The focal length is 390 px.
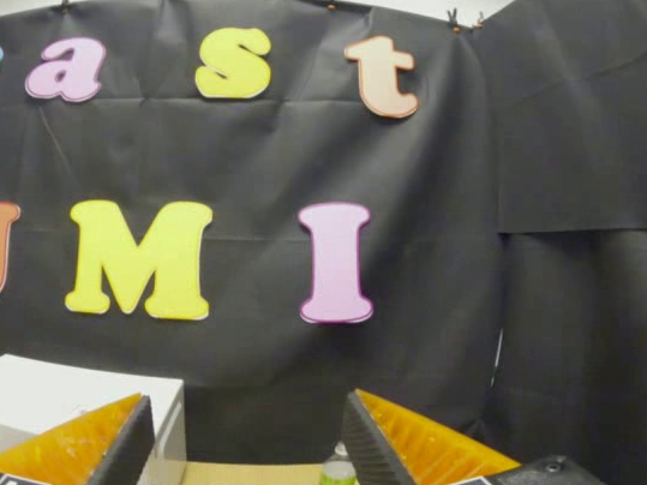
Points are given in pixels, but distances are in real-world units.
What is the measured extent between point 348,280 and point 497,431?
2.169ft

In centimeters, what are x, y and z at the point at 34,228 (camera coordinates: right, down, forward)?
(-71.6, -4.5, 76.5)

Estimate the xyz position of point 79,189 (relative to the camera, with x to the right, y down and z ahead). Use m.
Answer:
(-0.587, -0.155, 0.797)

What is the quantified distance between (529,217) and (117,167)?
40.55 inches

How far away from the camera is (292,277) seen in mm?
887

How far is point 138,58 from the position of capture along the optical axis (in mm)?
839

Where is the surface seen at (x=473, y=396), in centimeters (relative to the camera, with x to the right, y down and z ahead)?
(44.0, 47.0, 93.5)

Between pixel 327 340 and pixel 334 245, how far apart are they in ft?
0.831

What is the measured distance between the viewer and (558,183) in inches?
30.56

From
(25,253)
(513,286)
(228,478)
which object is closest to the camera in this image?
(228,478)

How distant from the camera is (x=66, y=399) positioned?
1.583 ft

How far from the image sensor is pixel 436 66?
3.205 ft

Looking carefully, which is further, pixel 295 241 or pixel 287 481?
pixel 295 241

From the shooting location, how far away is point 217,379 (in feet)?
2.757

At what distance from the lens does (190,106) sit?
2.850 ft

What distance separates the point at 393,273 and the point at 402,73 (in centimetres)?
61.5

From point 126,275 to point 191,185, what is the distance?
294mm

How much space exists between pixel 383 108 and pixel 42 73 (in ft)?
3.115

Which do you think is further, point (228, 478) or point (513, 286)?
point (513, 286)

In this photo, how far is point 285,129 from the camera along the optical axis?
0.905 m

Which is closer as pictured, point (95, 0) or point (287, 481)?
point (287, 481)

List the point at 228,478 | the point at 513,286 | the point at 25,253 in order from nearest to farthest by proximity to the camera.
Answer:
the point at 228,478 < the point at 25,253 < the point at 513,286

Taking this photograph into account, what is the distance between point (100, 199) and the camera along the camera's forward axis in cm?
81.1
